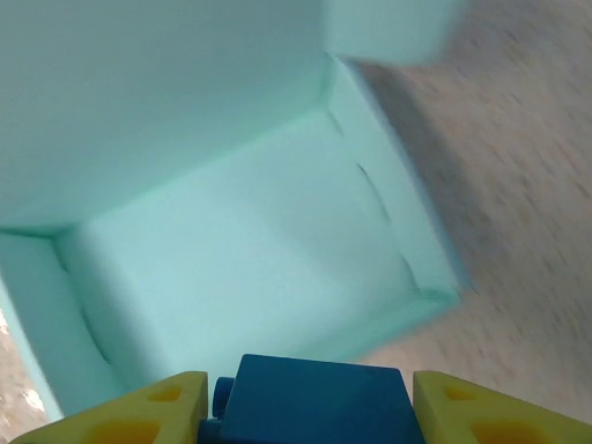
estimated 3D distance, the surface at (192,353) to the surface at (75,311):
55 millimetres
estimated 3D distance, the surface at (404,145) to the surface at (453,281):
66 millimetres
the surface at (519,134) range from camera:
210 millimetres
the surface at (75,311) observed depth:
201 millimetres
sensor-to-surface at (313,315) distance:
203 millimetres
